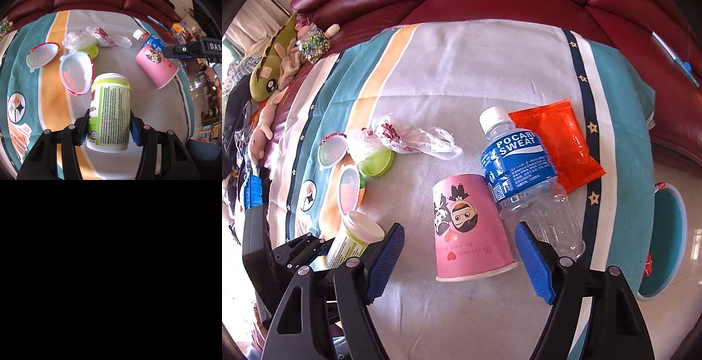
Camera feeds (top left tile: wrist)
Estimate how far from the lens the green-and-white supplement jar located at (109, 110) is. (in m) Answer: Roughly 0.082 m.
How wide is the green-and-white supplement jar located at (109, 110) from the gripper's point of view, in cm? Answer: Roughly 4.5 cm.
